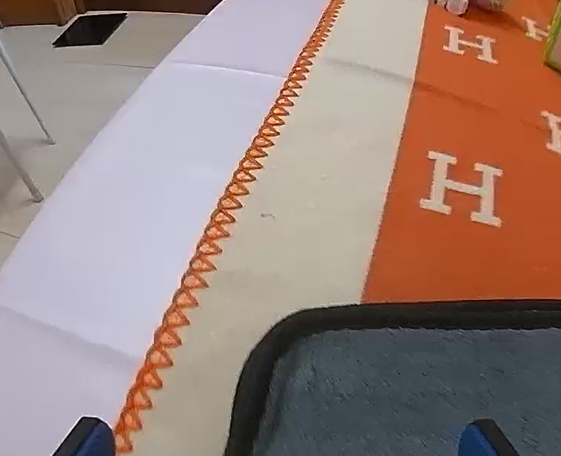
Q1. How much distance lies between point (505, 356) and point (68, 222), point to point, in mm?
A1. 217 mm

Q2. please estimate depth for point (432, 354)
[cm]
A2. 17.4 cm

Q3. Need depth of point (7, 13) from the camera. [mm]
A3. 1863 mm

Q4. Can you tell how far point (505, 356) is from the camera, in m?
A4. 0.174 m

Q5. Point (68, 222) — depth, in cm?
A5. 22.3 cm

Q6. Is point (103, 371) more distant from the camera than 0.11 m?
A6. Yes

